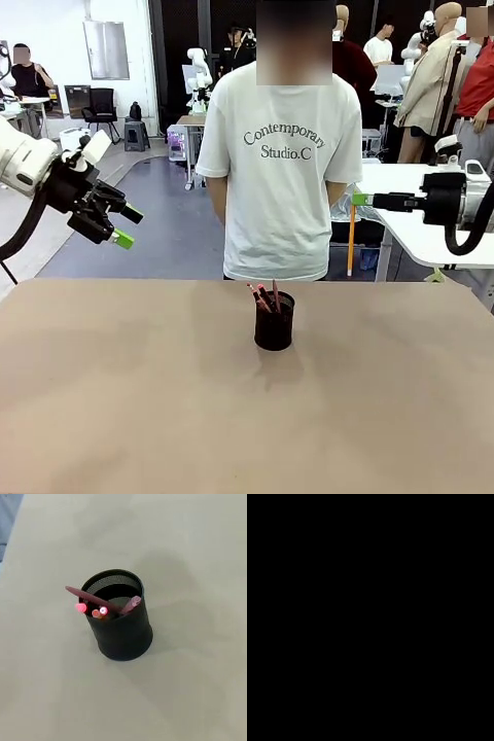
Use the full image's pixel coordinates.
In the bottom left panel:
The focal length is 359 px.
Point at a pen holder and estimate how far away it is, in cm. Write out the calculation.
Location: (124, 634)
Edge pixels: (108, 570), (126, 660)
Span in pixels = sqrt((126 - 108)^2 + (660 - 570)^2) = 92 px
Actual span: about 12.7 cm
Depth = focal length * actual span / span in pixels = 359 * 12.7 / 92 = 49.6 cm
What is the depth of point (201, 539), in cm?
59.7
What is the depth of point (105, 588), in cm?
45.9
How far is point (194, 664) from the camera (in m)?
0.485
